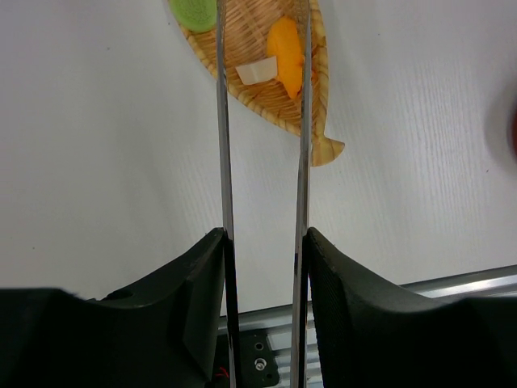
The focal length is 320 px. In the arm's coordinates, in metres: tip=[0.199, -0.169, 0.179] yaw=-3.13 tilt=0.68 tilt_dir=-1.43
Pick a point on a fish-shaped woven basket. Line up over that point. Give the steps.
Fish-shaped woven basket: at (250, 18)
Spot straight below the gripper: (283, 180)
Offset right in the picture ≈ -0.028 m
Offset up in the picture ≈ 0.144 m
Picture right, in the arm's axes = (cos(yaw), sin(yaw)) = (cos(-3.13), sin(-3.13)) = (-1.000, -0.012)
Picture up, in the arm's axes = (-sin(yaw), cos(yaw)) = (0.012, -1.000)
Move = offset right · picture right + offset up · picture up = -0.028 · (-1.000, -0.012) + 0.144 · (0.012, -1.000) = (0.030, -0.144) m
New position = tip + move = (0.199, -0.169) + (0.030, -0.144) = (0.229, -0.313) m
Distance to move = √(0.030² + (-0.144)²) = 0.147 m
Lined up before the move (within 0.02 m)? 0.147 ≥ 0.02, so no
